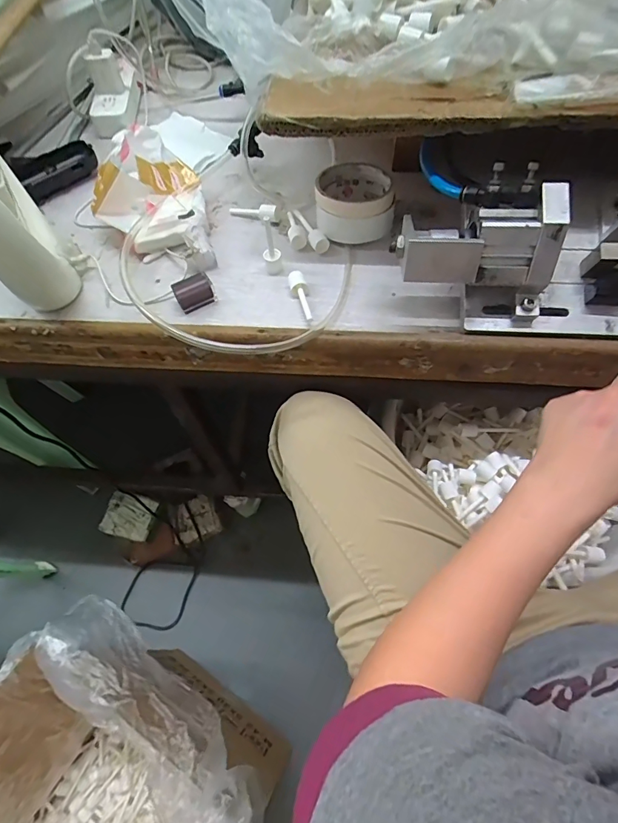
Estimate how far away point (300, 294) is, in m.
0.425
